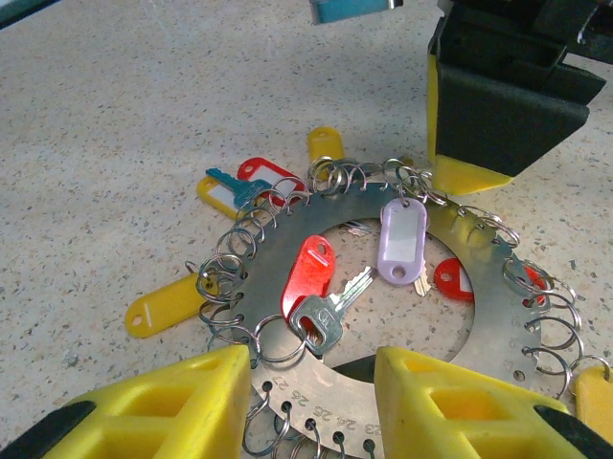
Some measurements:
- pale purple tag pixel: (402,241)
